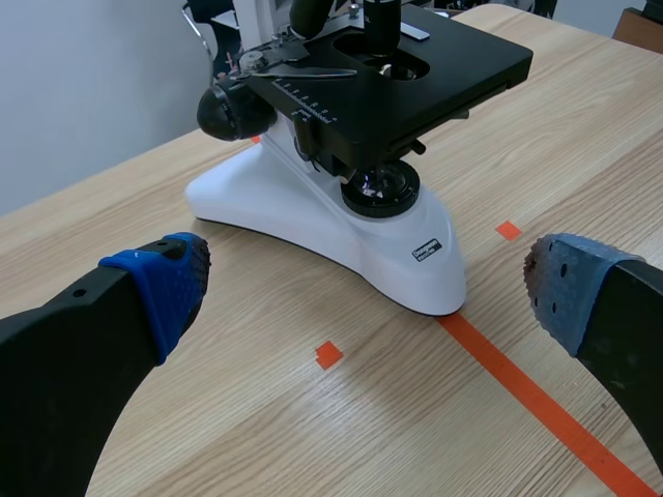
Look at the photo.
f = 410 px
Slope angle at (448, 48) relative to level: 1 deg
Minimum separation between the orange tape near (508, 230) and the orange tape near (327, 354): 8 inches
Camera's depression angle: 50 deg
